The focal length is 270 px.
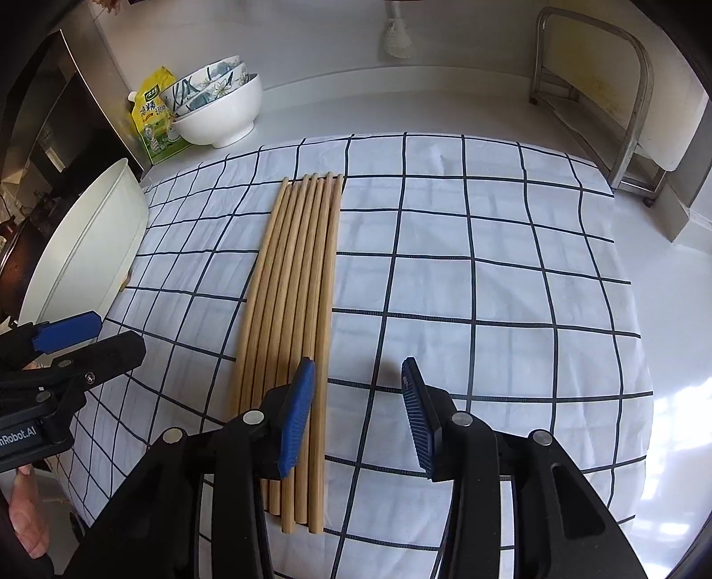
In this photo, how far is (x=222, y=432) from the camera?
0.225ft

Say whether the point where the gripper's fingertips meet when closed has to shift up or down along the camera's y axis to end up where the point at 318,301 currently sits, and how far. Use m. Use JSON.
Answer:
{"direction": "up", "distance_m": 0.038}

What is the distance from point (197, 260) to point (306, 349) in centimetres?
13.3

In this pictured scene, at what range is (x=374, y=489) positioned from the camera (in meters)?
0.106

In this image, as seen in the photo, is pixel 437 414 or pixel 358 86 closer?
pixel 437 414

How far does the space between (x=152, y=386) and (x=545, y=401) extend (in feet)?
0.800

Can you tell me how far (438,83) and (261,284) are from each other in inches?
14.12

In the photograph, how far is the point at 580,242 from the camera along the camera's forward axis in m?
0.142

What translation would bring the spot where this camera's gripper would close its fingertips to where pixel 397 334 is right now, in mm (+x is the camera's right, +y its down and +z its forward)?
(19, -21, 10)

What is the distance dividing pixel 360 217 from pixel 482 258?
86 mm

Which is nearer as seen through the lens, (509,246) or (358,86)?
(509,246)

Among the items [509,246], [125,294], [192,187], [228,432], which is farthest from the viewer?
[192,187]

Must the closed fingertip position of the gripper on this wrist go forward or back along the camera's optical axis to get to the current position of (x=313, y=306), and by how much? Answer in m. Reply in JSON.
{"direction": "forward", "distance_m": 0.021}

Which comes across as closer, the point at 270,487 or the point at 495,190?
the point at 270,487

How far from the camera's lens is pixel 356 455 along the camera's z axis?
0.376 feet

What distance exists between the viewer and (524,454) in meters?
0.061

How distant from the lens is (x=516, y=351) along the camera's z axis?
121 millimetres

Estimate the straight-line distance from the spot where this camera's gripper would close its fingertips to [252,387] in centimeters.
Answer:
5.9

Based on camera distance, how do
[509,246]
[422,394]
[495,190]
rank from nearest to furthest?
[422,394], [509,246], [495,190]

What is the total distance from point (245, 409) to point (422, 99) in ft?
1.256

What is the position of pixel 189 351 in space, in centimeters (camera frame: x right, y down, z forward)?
(-11.2, 3.2, 15.7)

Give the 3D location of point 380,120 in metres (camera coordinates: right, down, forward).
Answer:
(0.026, -0.207, 0.259)

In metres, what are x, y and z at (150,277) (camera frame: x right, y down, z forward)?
(-0.195, -0.025, 0.202)

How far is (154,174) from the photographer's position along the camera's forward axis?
0.346m

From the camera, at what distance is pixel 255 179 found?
22.8cm

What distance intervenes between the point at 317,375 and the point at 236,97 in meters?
0.322

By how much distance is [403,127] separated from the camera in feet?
0.801
